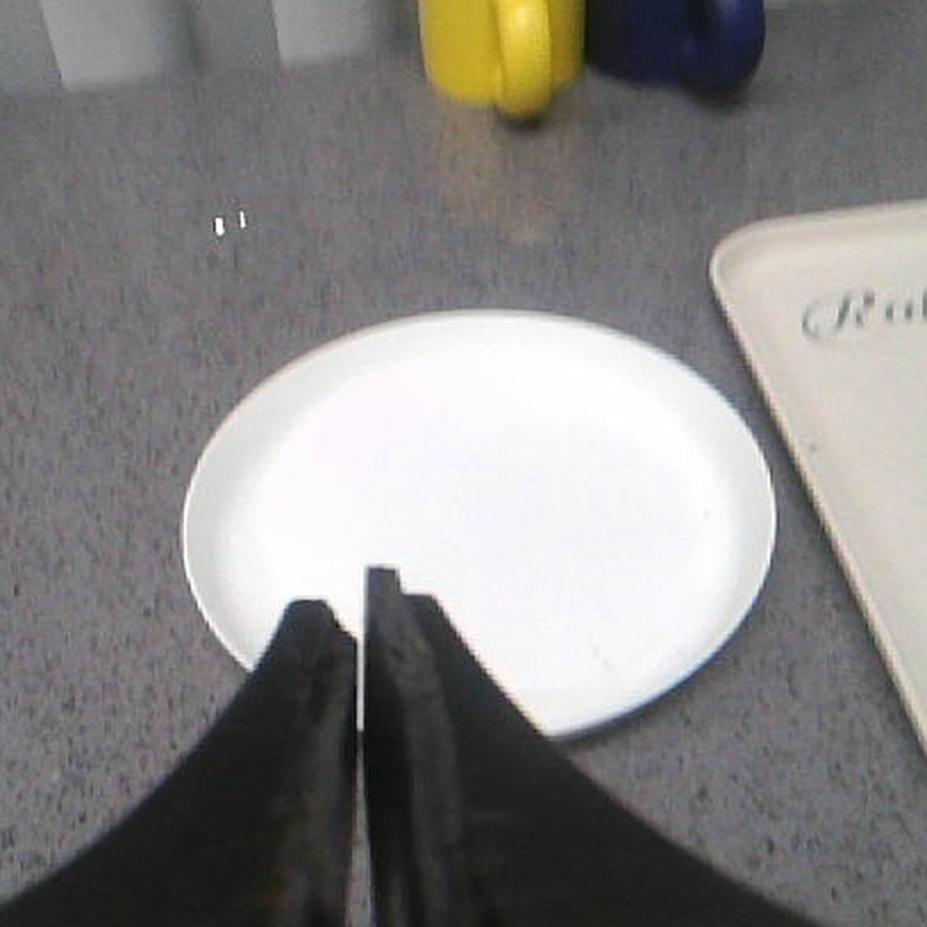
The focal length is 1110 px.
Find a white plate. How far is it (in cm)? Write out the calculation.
Pixel: (550, 480)
Edges: (207, 446), (764, 572)
Span in pixels = sqrt((764 - 207)^2 + (572 - 446)^2) = 571 px
Physical span ≈ 18.3 cm
Distance from the camera = focal length * physical span / span in pixels = 1110 * 18.3 / 571 = 35.6 cm
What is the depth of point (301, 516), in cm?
37.8
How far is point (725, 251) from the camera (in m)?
0.441
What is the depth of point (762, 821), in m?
0.285
